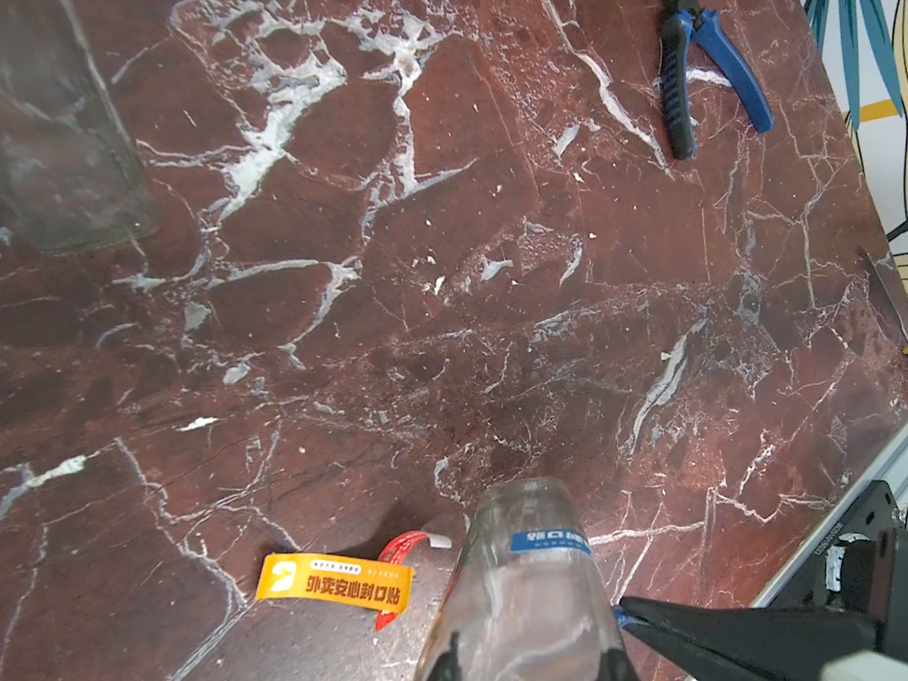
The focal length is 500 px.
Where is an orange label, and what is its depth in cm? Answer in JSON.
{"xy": [345, 580], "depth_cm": 25.9}
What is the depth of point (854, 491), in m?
0.48
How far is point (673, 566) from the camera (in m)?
0.37
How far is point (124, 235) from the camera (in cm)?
23.5
